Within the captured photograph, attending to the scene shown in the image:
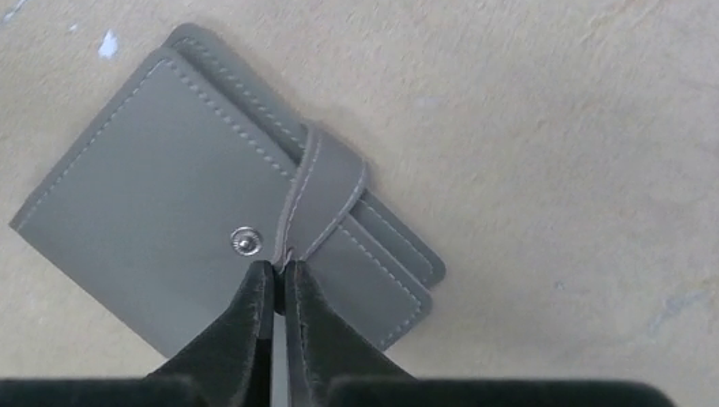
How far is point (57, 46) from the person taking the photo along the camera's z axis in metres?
0.160

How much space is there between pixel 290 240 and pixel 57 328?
0.276 ft

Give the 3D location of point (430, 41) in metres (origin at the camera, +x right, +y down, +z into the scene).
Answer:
(0.019, -0.045, 0.168)

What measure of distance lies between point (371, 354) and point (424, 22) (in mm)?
108

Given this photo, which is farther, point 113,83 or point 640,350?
point 640,350

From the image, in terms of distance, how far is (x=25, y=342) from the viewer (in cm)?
18.2

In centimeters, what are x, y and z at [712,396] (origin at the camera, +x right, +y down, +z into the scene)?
(11.3, 6.3, 20.4)

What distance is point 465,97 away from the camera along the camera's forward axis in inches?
6.81

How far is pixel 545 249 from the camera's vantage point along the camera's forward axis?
0.613ft

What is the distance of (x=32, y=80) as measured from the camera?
16.1 centimetres

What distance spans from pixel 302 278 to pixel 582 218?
9.8 cm

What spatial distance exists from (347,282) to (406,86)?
2.35 inches

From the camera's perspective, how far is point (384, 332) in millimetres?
184

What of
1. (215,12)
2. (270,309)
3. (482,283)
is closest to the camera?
(270,309)

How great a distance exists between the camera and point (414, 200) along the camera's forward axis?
0.180 m

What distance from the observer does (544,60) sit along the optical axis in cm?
17.2

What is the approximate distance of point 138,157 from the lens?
16.5 centimetres

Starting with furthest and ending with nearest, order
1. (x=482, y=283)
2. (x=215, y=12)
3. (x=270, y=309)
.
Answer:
(x=482, y=283) → (x=215, y=12) → (x=270, y=309)

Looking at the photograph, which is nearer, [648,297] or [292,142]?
[292,142]

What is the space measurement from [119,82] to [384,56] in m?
0.076

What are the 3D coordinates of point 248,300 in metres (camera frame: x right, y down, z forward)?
(-0.021, 0.018, 0.110)

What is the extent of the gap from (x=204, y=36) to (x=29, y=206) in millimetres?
74

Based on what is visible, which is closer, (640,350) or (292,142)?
(292,142)
